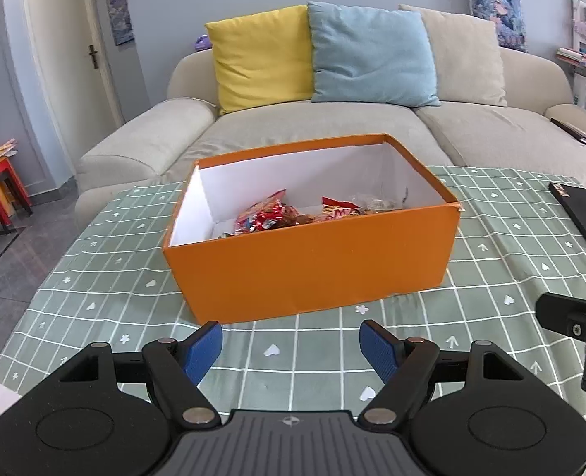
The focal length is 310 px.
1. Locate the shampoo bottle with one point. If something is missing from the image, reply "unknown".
unknown
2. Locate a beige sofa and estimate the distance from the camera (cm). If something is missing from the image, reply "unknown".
(330,129), 75.5 centimetres
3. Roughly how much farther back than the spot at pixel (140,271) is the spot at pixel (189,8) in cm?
68.6 centimetres more distance.
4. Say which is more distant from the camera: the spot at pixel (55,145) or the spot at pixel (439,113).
It would be the spot at pixel (55,145).
